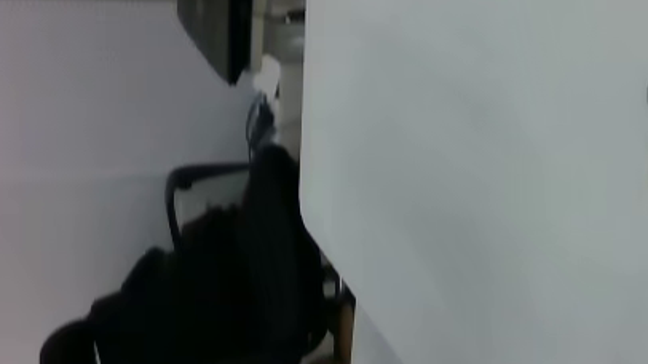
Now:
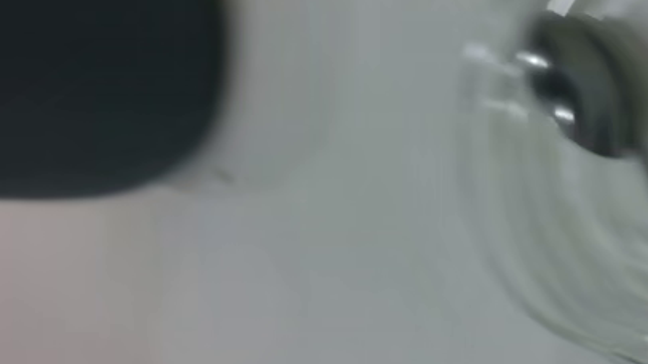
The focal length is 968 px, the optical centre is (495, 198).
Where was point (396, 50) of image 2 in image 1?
out of view
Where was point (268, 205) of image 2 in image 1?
out of view
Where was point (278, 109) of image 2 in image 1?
out of view
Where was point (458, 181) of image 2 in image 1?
out of view
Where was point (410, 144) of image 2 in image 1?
out of view
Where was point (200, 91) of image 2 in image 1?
out of view
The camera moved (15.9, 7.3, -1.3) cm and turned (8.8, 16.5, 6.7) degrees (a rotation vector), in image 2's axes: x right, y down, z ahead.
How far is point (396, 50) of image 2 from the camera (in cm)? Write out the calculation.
Same point in image 1: out of view, so can't triangulate
Depth by eye ≈ 23.4 cm
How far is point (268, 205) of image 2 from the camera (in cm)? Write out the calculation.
Same point in image 1: out of view, so can't triangulate
Depth by eye ≈ 27.8 cm
